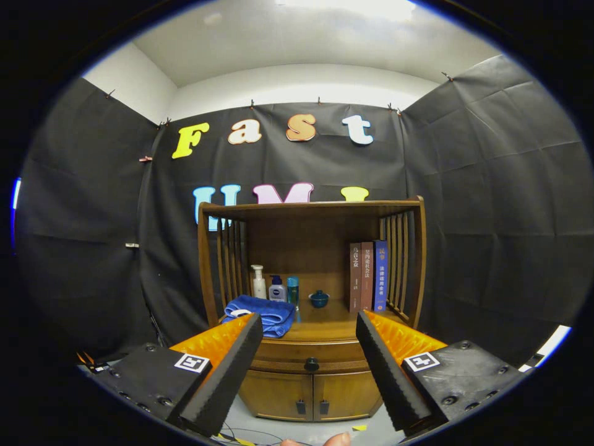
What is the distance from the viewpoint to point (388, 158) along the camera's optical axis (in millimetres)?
1251

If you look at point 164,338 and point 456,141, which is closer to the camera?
point 456,141

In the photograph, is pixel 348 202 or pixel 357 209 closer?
pixel 348 202

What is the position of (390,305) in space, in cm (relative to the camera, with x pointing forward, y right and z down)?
(57.8, 31.0, 31.8)

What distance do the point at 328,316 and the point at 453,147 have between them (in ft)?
3.880

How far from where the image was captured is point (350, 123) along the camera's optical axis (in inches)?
52.47

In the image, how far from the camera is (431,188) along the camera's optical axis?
1003 millimetres

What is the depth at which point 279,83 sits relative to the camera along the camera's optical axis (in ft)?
4.882

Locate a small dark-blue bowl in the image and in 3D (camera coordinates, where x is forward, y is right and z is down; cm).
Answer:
[318,299], at (65.7, 7.1, 30.4)

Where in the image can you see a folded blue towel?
(262, 313)

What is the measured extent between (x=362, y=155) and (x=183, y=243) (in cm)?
134.6

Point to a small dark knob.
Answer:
(311, 364)

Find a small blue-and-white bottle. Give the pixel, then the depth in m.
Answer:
[276, 289], 0.677 m

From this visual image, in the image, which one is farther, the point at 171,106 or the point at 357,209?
the point at 171,106

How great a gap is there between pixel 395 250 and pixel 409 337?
22.76 inches

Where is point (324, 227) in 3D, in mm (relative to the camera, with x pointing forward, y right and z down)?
(790, 108, 20)

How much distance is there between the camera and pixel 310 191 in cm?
123.5

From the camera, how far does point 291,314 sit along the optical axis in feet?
1.882

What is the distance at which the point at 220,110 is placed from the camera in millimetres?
1374

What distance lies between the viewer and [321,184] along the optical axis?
1.240 meters

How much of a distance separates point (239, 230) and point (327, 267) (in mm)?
377
